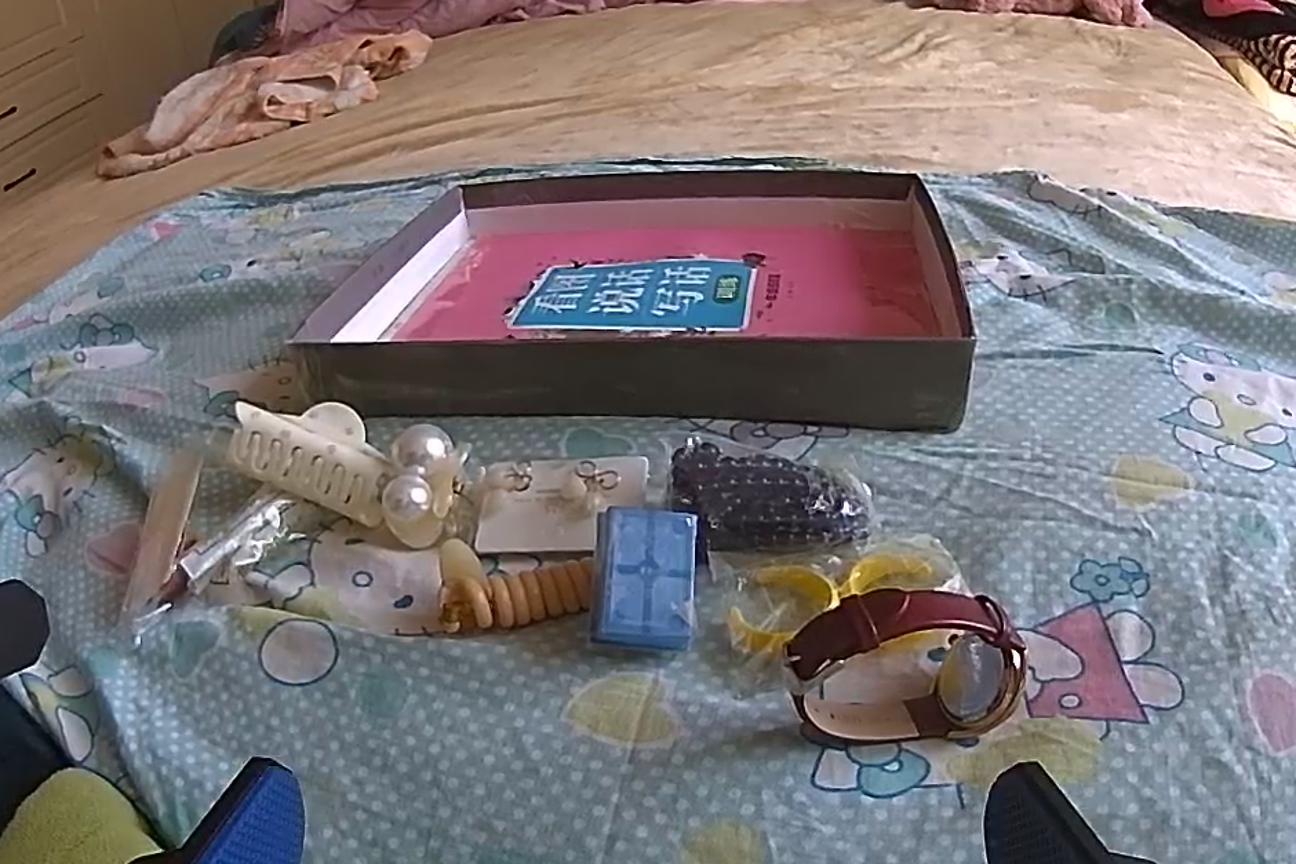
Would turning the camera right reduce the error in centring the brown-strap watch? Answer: yes
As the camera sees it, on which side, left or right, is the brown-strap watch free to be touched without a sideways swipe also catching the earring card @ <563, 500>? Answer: right
